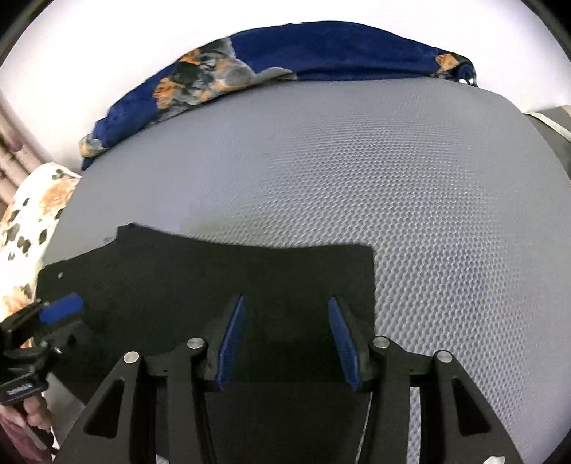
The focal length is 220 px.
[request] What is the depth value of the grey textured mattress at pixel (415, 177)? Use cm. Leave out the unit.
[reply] 19.1
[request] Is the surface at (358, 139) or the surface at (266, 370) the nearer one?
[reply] surface at (266, 370)
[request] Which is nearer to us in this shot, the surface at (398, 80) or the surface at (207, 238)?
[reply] surface at (207, 238)
